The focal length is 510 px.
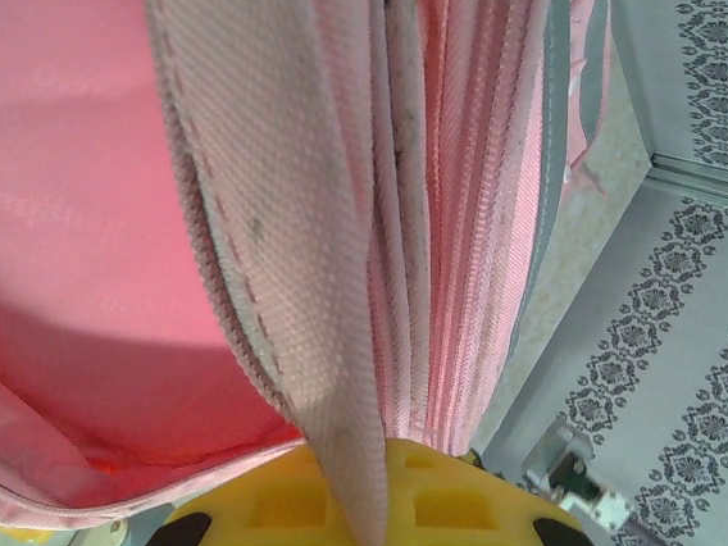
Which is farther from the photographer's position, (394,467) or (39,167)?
(39,167)

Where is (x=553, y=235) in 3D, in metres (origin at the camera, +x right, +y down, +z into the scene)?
(0.211, -0.042, 0.560)

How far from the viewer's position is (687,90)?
559 millimetres

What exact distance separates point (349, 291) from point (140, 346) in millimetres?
163

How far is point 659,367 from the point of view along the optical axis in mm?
663

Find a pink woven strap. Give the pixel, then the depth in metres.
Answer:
(305, 248), 0.060 metres

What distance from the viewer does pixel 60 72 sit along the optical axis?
0.160m

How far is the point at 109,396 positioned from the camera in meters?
0.194

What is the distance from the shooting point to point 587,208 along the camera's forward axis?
0.594 m

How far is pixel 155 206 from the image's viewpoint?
0.185m

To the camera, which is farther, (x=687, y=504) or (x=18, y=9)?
(x=687, y=504)

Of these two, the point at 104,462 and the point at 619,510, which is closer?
the point at 104,462

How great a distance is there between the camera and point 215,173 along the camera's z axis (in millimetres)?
62

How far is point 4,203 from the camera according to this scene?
163mm

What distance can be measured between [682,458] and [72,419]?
0.686 metres

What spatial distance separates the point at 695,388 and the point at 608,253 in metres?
0.220

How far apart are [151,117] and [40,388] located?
0.106 m

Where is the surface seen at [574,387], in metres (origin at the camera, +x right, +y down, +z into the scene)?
(0.301, 0.164, 0.713)
